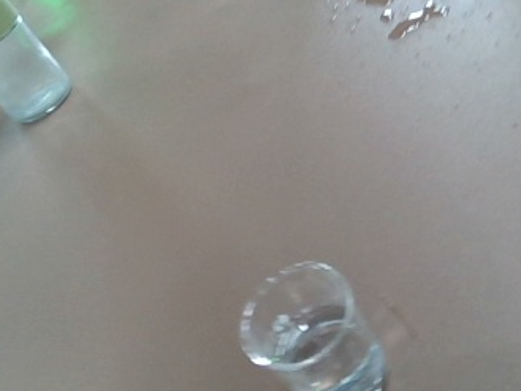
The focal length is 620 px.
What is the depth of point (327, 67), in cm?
46.7
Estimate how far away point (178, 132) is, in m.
0.49
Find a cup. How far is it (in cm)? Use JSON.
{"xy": [306, 331], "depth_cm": 28.1}
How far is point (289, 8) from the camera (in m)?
0.56
